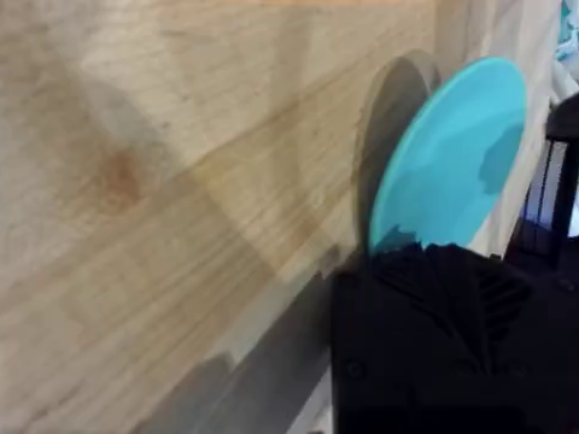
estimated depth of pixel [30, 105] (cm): 7
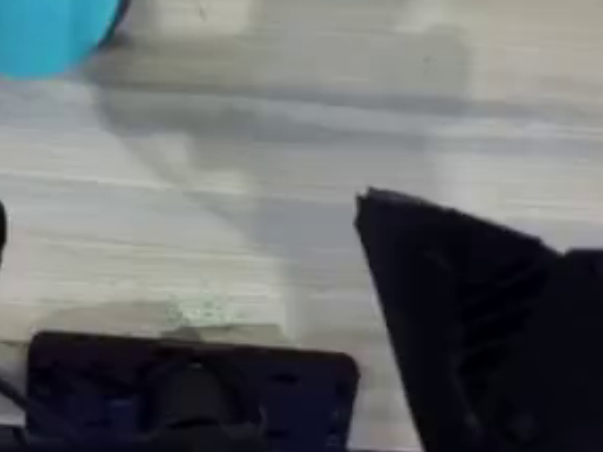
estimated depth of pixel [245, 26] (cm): 41
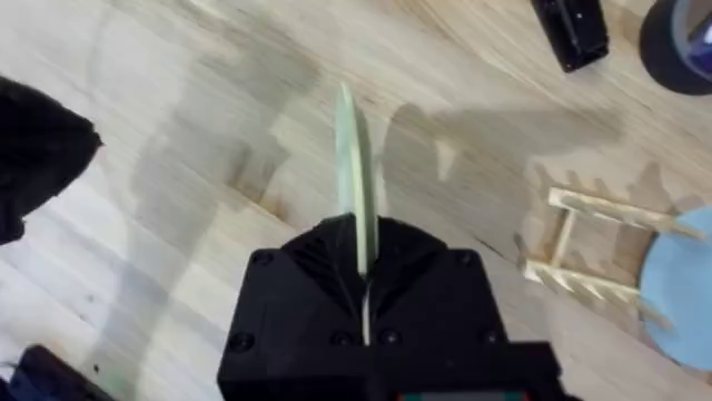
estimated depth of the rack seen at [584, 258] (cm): 36
